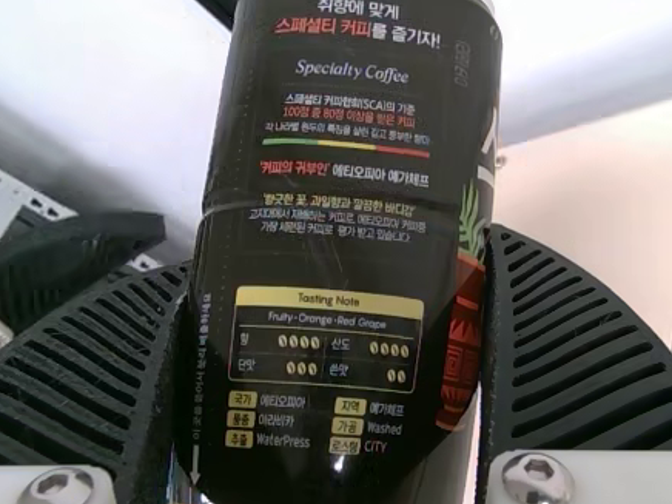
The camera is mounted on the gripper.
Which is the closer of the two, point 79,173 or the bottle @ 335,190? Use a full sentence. Looking at point 79,173 and the bottle @ 335,190, what sits nearer the lens is the bottle @ 335,190.
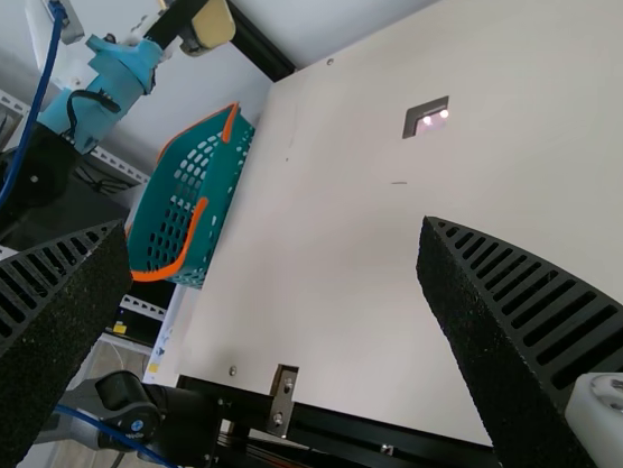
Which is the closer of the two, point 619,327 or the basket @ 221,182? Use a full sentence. Looking at point 619,327 and the basket @ 221,182, what sits nearer the lens is point 619,327.
